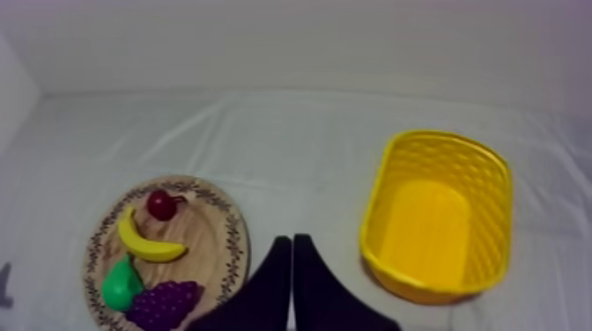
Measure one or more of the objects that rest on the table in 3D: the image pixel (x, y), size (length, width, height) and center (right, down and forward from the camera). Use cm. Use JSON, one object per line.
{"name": "yellow plastic basket", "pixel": [436, 227], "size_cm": [22.0, 18.2, 10.6], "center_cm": [18.5, 7.3, 41.6]}

